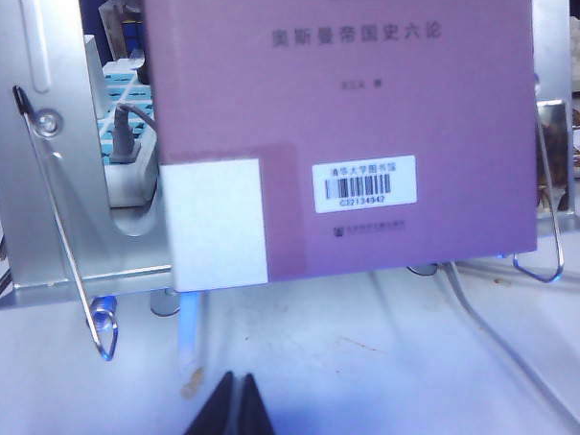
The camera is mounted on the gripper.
I need to move sideways to line up with the book stand seen at (x=34, y=166), and the move is 95 mm to the left.
On the wrist cam picture, the book stand seen at (x=34, y=166) is away from where the fingers aim, vertically, by 5 mm up.
